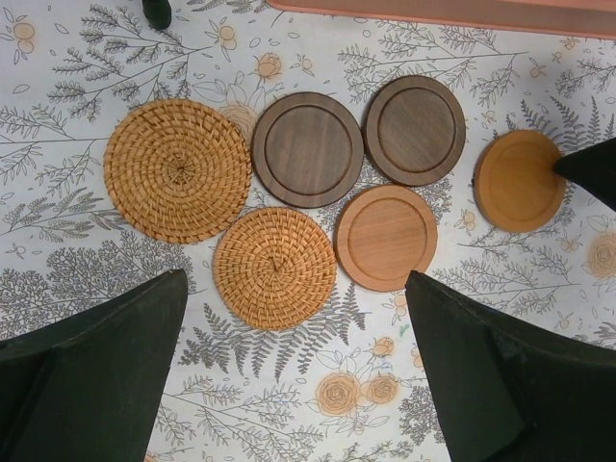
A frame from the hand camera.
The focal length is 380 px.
Operator: From this photo, how wide is the dark brown coaster at column 306, row 140?
Robot: 9 centimeters
Operator: Calculate the distance from the tan wooden coaster at column 386, row 238 to the woven coaster at column 178, row 170.
Robot: 17 centimeters
Operator: Quick check: width of the woven coaster at column 178, row 170?
Robot: 11 centimeters
